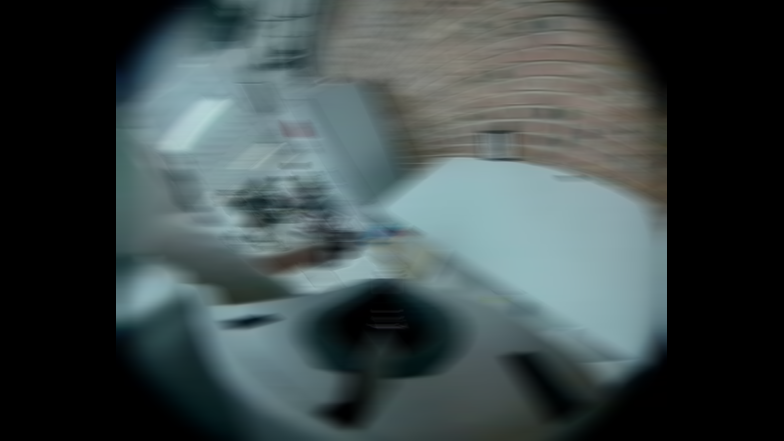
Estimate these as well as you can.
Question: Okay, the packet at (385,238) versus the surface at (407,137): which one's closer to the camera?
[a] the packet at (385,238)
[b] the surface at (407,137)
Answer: a

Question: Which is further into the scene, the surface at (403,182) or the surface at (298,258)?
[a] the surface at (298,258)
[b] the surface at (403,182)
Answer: b

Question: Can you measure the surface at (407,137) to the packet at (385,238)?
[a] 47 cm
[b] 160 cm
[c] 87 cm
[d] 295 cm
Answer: c

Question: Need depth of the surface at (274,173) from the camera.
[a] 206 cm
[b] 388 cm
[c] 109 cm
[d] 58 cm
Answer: b

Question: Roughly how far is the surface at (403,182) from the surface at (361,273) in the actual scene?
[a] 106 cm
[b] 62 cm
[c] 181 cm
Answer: a

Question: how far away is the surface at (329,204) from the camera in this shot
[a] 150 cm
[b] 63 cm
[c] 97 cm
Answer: a

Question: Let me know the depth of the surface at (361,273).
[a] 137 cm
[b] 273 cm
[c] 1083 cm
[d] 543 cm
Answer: a

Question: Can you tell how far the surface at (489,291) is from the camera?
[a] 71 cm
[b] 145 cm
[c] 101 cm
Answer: a

